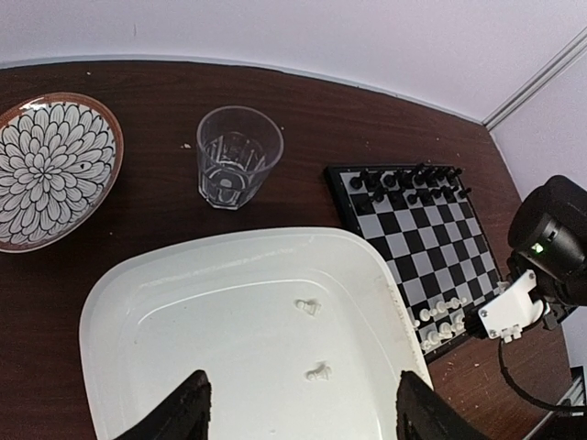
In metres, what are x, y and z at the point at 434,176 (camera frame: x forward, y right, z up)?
(0.470, 0.217, 0.085)

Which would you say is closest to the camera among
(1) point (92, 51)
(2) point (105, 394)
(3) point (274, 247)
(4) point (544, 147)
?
(2) point (105, 394)

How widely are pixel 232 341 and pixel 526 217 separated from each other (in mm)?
285

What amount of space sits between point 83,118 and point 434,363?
54.2 centimetres

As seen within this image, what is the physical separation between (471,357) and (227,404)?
1.140 feet

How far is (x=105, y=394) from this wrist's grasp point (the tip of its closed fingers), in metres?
0.188

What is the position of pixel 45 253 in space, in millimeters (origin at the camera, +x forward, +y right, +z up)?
(243, -266, -26)

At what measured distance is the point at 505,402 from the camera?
0.373m

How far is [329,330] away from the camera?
0.322 m

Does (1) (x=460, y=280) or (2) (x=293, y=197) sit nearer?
(2) (x=293, y=197)

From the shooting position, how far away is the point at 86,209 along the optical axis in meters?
0.257

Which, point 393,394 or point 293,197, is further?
point 293,197

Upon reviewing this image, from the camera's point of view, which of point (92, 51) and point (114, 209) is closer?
point (114, 209)

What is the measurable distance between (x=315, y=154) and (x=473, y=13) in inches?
16.78

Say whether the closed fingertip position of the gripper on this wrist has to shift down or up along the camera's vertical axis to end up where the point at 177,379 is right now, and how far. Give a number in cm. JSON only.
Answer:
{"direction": "down", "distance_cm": 8.7}

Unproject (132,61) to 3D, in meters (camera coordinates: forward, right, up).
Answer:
(0.381, -0.262, 0.258)

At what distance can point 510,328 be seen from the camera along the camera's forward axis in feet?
0.845

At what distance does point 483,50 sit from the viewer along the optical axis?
1.666ft

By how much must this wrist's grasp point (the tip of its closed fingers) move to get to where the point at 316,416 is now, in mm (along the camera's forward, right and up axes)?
(184, 14, -140)

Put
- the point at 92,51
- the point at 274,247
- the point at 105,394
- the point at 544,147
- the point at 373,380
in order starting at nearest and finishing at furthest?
the point at 105,394
the point at 274,247
the point at 373,380
the point at 92,51
the point at 544,147

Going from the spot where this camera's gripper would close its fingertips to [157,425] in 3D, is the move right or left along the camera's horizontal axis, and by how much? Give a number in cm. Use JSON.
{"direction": "left", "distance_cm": 3.6}

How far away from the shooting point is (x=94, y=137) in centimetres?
29.6

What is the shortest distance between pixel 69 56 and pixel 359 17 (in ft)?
1.596

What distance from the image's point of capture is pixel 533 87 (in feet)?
1.938

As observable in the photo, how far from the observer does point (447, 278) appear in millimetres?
401

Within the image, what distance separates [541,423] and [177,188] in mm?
732

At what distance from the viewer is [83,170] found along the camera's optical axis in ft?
0.928
